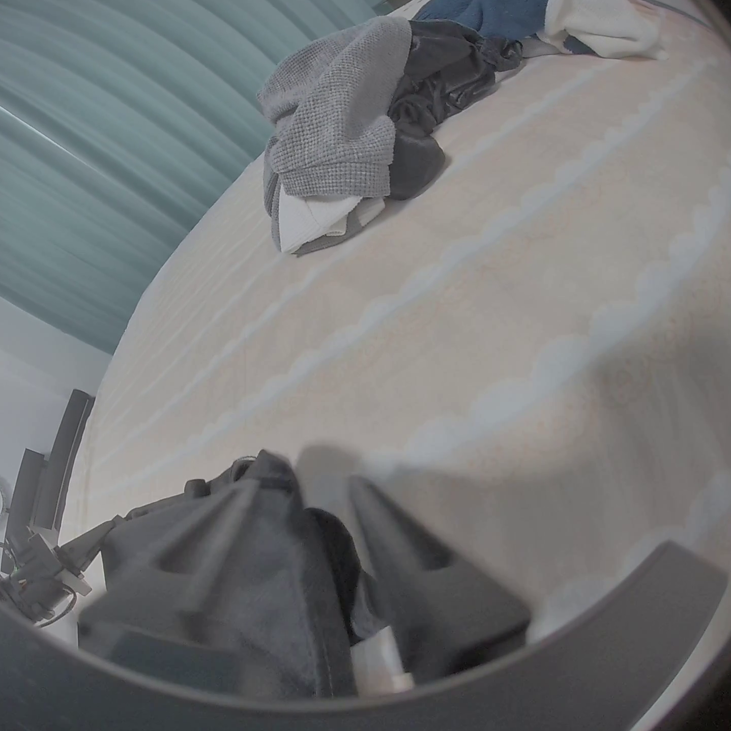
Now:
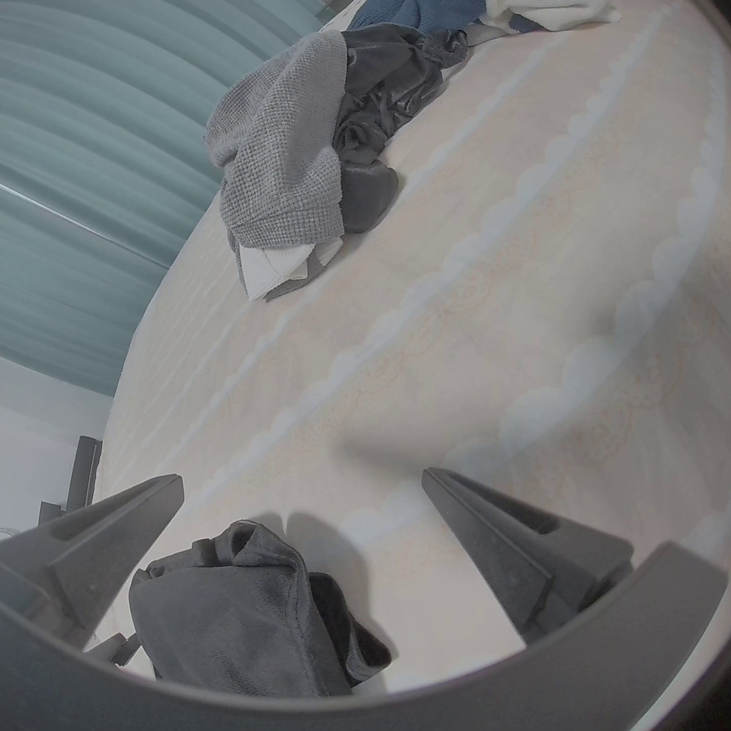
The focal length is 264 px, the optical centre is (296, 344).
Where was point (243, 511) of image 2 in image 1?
[247, 451]
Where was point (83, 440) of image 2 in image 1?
[76, 393]
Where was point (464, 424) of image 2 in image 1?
[496, 364]
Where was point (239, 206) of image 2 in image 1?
[294, 152]
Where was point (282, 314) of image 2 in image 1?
[313, 267]
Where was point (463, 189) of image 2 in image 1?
[505, 172]
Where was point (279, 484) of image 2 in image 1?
[291, 425]
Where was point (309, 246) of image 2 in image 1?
[356, 198]
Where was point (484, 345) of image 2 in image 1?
[517, 296]
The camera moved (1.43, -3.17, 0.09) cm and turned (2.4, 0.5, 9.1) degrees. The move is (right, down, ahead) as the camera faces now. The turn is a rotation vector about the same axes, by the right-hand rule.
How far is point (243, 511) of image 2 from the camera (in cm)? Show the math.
In image 1: (247, 451)
Lens distortion: too large to triangulate
Depth ≈ 16.4 cm
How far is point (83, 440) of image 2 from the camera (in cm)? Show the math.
In image 1: (76, 393)
Lens distortion: too large to triangulate
Depth ≈ 189.2 cm
